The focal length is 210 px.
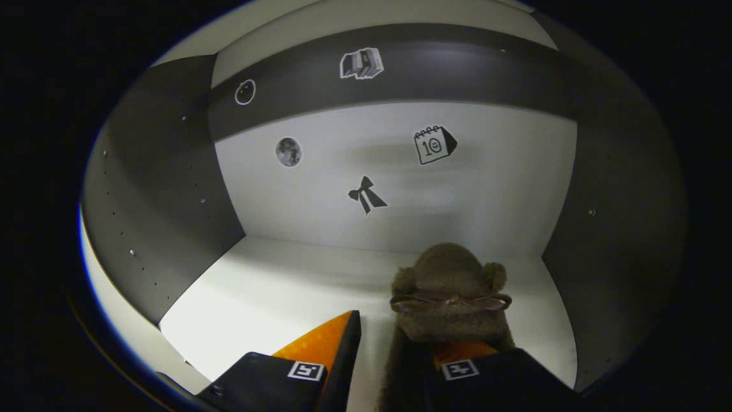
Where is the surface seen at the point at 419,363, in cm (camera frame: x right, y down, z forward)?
(2.2, 8.0, 6.3)

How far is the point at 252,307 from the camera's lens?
0.614 ft

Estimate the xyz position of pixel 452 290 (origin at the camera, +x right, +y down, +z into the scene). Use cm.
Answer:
(5.2, 5.8, 10.5)

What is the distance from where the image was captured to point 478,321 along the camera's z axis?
80 mm

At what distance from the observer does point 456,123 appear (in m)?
0.172

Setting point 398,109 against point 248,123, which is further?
point 248,123

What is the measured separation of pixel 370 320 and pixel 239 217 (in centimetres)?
31.2

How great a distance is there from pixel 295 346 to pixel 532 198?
0.271m

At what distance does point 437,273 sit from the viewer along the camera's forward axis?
4.89 inches

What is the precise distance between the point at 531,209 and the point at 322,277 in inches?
10.92

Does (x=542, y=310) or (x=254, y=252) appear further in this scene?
(x=254, y=252)

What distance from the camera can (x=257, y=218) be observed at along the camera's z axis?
0.316m

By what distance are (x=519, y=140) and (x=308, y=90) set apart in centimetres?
23.9

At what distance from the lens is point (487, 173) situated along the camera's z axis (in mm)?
185

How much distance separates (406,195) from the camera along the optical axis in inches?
8.82

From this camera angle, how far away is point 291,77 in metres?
0.188

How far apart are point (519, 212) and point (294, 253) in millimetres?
319

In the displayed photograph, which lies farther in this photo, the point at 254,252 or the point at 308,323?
the point at 254,252

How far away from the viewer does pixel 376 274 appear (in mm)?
235

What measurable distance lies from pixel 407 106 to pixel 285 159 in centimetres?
16.5

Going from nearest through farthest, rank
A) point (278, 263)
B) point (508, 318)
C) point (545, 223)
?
1. point (508, 318)
2. point (545, 223)
3. point (278, 263)

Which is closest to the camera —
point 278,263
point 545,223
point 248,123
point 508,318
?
point 508,318

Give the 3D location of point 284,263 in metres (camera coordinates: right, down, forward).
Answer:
(-0.121, 0.093, 0.269)
